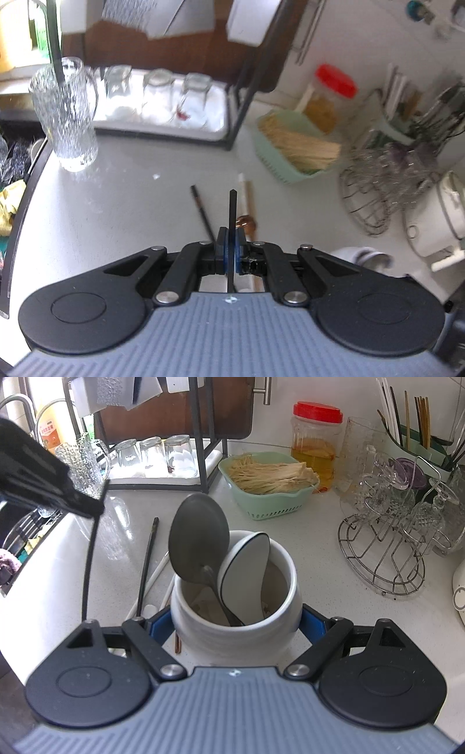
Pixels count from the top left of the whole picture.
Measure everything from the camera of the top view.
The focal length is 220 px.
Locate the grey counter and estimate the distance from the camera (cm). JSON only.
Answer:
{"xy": [116, 203], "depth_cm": 27.3}

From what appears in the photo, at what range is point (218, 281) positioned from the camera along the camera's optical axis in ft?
0.850

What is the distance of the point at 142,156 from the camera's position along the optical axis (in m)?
0.324

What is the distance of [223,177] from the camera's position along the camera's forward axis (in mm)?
347

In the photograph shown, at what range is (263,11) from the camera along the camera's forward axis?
18.9 cm

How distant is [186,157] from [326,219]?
0.870 ft

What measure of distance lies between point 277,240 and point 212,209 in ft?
0.351

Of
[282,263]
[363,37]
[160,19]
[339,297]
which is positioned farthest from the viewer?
[363,37]

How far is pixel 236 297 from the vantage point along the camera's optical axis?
60mm

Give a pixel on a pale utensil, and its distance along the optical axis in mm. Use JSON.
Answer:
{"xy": [244, 195], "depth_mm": 336}

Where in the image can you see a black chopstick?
(231,229)

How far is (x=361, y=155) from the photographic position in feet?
1.233

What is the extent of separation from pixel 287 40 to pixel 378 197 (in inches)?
15.83

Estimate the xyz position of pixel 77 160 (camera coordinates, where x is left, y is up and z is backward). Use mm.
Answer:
(230, 32, -263)

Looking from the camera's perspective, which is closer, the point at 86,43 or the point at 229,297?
the point at 229,297

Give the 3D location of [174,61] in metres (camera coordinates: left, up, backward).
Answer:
(0.096, 0.200, -0.314)

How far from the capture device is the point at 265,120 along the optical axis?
14.25 inches

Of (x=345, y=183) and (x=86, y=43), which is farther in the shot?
(x=345, y=183)

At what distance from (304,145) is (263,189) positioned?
0.324 ft

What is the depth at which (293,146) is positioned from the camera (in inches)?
13.65

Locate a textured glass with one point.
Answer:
(66, 116)
